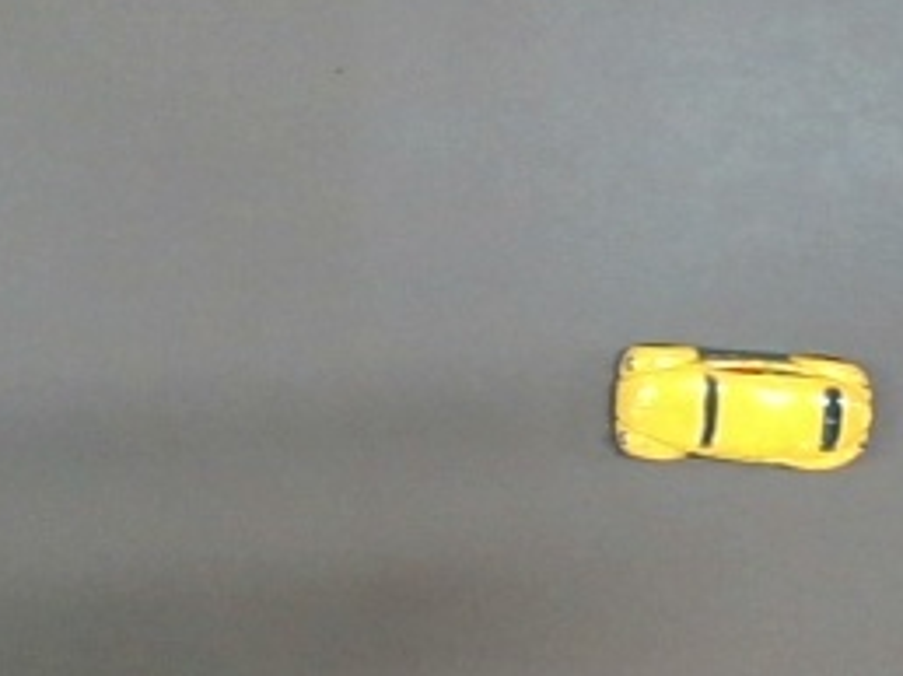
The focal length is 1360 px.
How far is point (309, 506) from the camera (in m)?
0.582
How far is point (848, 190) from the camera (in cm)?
57.0
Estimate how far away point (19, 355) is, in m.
0.577
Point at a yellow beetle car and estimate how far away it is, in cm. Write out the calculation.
Pixel: (740, 408)
Edges: (612, 399), (874, 416)
Apparent size = √((874 - 612)² + (416 - 399)²) = 263 px
Real size ≈ 10.7 cm
Distance from the camera = focal length · real size / apparent size = 1360 · 10.7 / 263 = 55.3 cm
